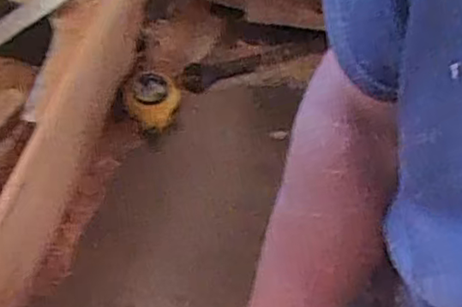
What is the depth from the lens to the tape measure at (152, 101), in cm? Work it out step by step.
Edges: (152, 70), (152, 132)
Real size across the line of sight ~ 6.6 cm
Size in pixels = 132 - 70 = 62 px
Focal length ~ 650 px
Distance from the camera = focal length * real size / size in pixels = 650 * 6.6 / 62 = 69.2 cm
